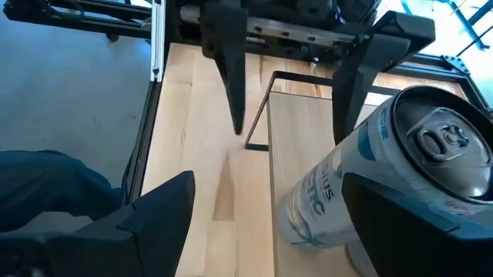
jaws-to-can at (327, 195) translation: 1.3 inches right, then 1.0 inches down, then 1.1 inches forward
